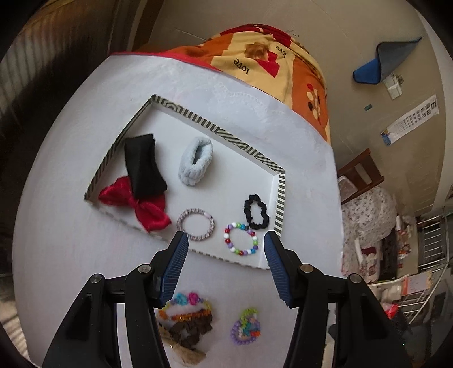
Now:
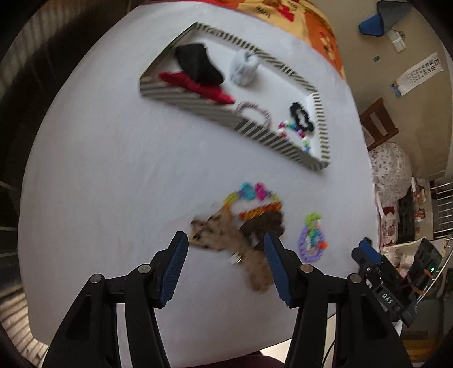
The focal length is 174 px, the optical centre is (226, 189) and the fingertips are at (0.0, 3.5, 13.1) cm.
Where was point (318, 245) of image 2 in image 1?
[251, 334]
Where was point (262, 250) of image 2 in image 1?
[185, 345]
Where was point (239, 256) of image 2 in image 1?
[170, 345]
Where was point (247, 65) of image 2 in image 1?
[193, 169]
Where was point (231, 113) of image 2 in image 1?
[169, 230]
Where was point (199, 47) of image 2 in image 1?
[144, 144]
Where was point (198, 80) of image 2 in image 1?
[137, 197]
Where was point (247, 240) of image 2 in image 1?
[175, 337]
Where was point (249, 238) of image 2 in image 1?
[178, 334]
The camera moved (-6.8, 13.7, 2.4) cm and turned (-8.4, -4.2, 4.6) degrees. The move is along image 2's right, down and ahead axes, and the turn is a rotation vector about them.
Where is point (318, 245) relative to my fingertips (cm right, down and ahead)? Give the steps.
In image 1: (251, 334)
Lens distortion: too large to triangulate
Estimated depth ≈ 26.0 cm
Right of the camera ≈ 15.9 cm
Down from the camera ≈ 9.5 cm
From the fingertips = (right, down, depth) - fingertips = (15.9, 9.5, 26.0) - (0.0, 3.5, 13.1) = (15.9, 6.0, 12.9) cm
Is that point where the fingertips would close? no
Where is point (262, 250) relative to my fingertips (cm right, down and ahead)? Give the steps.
In image 1: (185, 345)
Lens distortion: too large to triangulate
Estimated depth ≈ 19.5 cm
Right of the camera ≈ 4.2 cm
Down from the camera ≈ 7.1 cm
From the fingertips = (right, down, depth) - fingertips = (4.2, 7.1, 19.5) - (0.0, 3.5, 13.1) = (4.2, 3.6, 6.4) cm
Is that point where the fingertips would close? no
